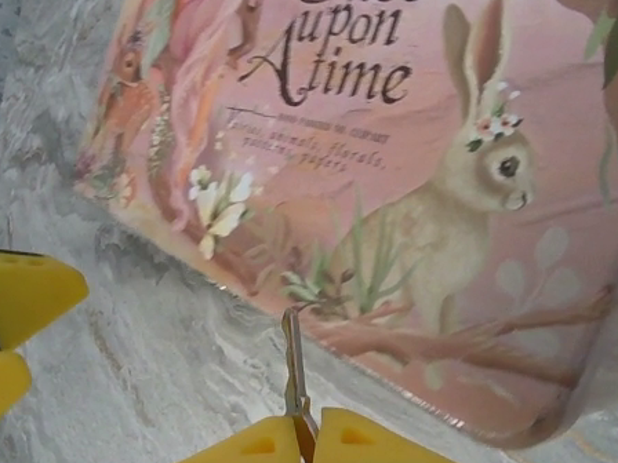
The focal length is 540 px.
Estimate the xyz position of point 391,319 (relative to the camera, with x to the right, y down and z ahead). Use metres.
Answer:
(0.020, 0.022, 0.134)

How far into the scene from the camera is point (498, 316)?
0.381ft

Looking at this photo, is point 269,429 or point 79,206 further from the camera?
point 79,206

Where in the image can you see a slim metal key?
(291, 364)

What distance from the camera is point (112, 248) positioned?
1.308 feet

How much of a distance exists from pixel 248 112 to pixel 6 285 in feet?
0.601

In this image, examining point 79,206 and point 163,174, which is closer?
point 163,174

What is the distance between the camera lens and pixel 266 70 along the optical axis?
0.181m

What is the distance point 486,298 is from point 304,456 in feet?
0.203

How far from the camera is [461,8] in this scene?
0.134m

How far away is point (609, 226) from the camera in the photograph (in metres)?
0.105

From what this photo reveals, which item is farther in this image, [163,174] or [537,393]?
[163,174]

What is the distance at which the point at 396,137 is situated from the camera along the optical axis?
141mm

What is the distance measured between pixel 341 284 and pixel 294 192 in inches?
1.34

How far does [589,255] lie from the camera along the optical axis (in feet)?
0.349

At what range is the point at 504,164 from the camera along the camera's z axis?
4.75 inches

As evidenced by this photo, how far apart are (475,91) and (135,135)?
6.02 inches

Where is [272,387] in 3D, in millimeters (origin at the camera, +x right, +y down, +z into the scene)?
(-19, 79, 270)
